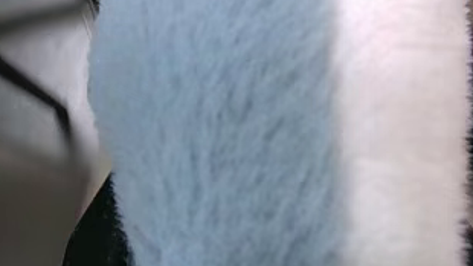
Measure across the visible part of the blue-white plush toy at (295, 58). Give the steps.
True size ≈ 3.9 cm
Edge pixels: (90, 58), (472, 58)
Size in the image = 472 - 90 = 382 px
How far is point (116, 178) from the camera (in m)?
0.061
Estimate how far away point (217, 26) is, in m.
0.055
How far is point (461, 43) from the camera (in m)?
0.061
